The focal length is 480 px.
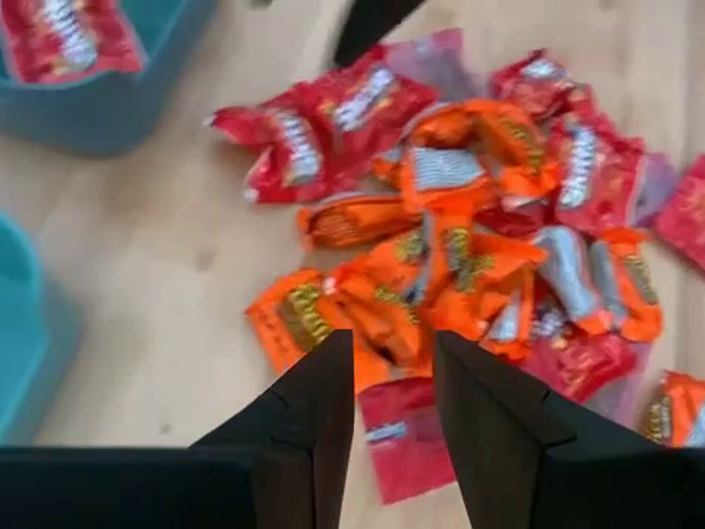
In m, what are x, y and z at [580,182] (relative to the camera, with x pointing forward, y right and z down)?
(0.295, 0.143, -0.051)

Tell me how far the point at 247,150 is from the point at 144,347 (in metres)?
0.13

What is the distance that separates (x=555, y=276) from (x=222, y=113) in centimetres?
21.5

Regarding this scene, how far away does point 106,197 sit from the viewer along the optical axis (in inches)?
10.72

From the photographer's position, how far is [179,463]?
0.03 meters

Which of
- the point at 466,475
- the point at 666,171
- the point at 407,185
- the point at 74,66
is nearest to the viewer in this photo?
the point at 466,475

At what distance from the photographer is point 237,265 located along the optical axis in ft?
0.88

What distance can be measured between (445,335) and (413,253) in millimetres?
166

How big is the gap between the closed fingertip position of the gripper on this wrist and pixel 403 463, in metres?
0.15

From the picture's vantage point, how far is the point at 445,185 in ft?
0.88

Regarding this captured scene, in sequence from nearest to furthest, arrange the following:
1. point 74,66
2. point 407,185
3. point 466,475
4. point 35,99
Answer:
1. point 466,475
2. point 35,99
3. point 407,185
4. point 74,66

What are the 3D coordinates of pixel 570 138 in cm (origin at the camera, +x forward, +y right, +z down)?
(29.9, 13.8, -7.9)

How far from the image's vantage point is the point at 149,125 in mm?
279

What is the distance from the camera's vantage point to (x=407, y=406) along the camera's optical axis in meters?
0.25

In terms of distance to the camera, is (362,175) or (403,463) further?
(362,175)

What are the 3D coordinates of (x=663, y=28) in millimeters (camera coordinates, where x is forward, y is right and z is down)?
(386, 255, -194)

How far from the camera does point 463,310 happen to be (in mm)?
239

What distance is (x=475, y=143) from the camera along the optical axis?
298mm

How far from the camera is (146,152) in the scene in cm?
28.5

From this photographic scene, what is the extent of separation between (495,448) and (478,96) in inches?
11.91

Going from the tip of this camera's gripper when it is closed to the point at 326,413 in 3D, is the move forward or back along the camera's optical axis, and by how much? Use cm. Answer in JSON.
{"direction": "back", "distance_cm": 4.2}

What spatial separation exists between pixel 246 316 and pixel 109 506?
9.01 inches

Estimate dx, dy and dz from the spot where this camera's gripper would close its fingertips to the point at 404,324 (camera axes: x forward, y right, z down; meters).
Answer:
(0.133, 0.015, 0.010)

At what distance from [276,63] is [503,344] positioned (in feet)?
0.76

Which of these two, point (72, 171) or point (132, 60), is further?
point (132, 60)

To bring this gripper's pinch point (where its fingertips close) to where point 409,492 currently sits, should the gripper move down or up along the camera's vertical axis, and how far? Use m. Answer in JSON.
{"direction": "down", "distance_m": 0.092}

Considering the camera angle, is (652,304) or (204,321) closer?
(204,321)
